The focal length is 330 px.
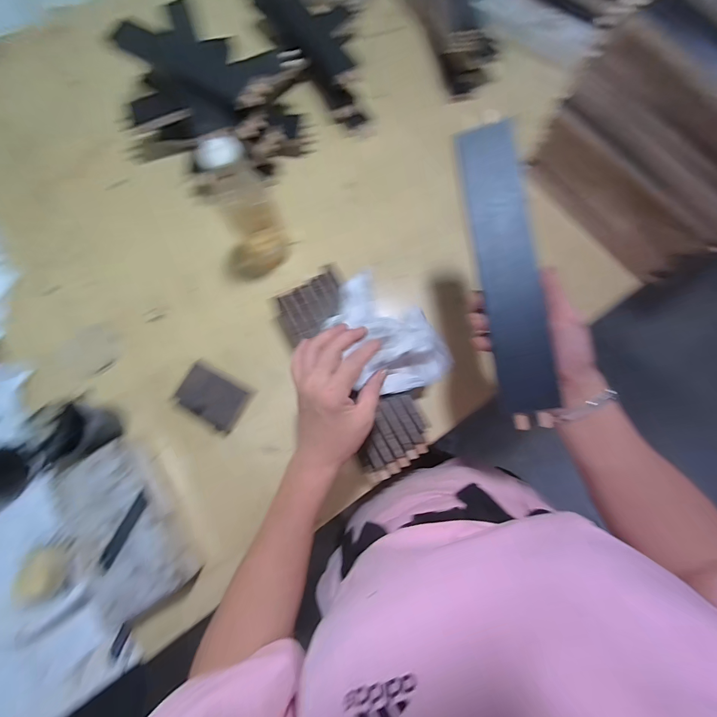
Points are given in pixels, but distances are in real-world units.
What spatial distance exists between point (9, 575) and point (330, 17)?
1121 mm

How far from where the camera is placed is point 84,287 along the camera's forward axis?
597 millimetres

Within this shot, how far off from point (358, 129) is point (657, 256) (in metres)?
0.550

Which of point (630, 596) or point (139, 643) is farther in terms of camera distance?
point (139, 643)

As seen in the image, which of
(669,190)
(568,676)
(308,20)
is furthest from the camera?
(308,20)

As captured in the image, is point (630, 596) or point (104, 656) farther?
point (104, 656)

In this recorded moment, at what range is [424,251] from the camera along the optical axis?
0.524 m

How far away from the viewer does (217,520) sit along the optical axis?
1.508 feet

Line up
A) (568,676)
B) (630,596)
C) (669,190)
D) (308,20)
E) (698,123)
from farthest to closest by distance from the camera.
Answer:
1. (308,20)
2. (669,190)
3. (698,123)
4. (630,596)
5. (568,676)

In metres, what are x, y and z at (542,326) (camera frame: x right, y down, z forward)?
(0.171, -0.030, 0.302)

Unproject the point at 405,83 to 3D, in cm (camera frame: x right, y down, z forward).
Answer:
(9.9, -58.1, 68.6)

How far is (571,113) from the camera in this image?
1.586 ft

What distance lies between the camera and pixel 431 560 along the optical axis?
0.277 m

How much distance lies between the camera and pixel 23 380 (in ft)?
1.685

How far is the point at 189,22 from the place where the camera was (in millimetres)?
564

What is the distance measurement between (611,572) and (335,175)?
2.136ft

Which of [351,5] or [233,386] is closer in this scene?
[233,386]

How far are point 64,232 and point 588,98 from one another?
35.01 inches

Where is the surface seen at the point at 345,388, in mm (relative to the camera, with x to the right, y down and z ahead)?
(-12, 28, 304)

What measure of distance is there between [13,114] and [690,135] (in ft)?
3.533

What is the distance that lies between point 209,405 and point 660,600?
516mm

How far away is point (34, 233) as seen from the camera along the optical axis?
581 millimetres

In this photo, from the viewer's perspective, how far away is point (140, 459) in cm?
44.7
